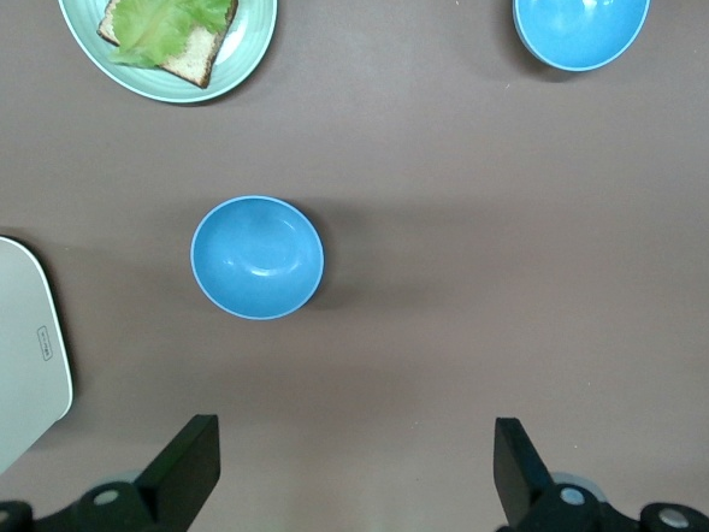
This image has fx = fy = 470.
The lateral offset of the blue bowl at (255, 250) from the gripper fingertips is 0.14 meters left.
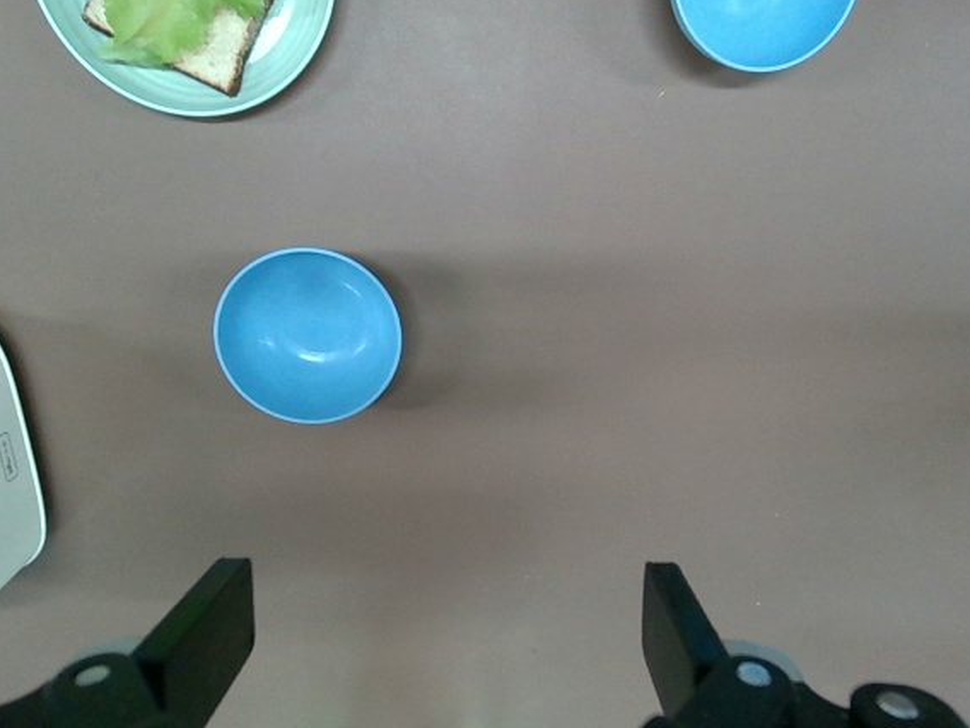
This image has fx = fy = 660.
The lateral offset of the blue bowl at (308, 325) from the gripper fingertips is 0.14 meters left.
